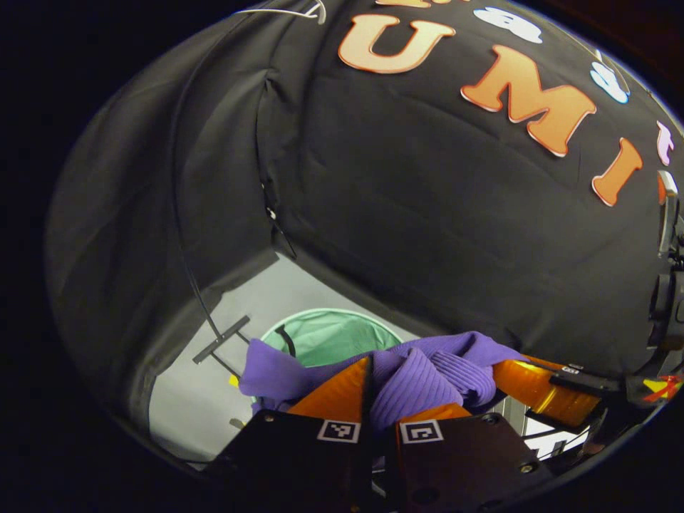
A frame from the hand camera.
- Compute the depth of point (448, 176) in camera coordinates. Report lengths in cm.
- roughly 49.8 cm
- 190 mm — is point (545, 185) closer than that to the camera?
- no
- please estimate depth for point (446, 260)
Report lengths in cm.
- roughly 65.3 cm
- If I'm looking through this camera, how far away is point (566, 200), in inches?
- roughly 14.4 in
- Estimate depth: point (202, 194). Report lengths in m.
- roughly 0.592 m
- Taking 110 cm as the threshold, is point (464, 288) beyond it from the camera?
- no
